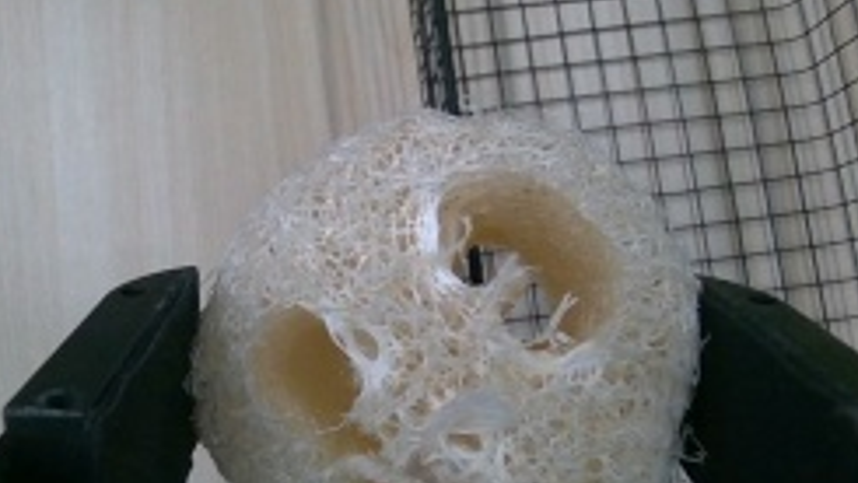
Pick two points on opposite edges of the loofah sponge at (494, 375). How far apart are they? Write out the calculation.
True size ≈ 5.5 cm
Opposite edges: (229, 252), (673, 458)
Apparent size = √((673 − 229)² + (458 − 252)²) = 489 px
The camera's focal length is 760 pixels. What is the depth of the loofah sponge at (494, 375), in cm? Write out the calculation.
Depth = focal length × true size / apparent size = 760 × 5.5 / 489 = 8.5 cm
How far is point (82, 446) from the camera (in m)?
0.066
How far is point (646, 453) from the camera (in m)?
0.081
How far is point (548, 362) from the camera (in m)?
0.080
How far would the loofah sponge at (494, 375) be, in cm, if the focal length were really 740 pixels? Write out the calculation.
Depth = focal length × true size / apparent size = 740 × 5.5 / 489 = 8.3 cm
